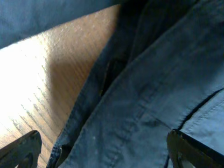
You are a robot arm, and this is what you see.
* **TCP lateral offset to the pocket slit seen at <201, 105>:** 11.4 centimetres to the right
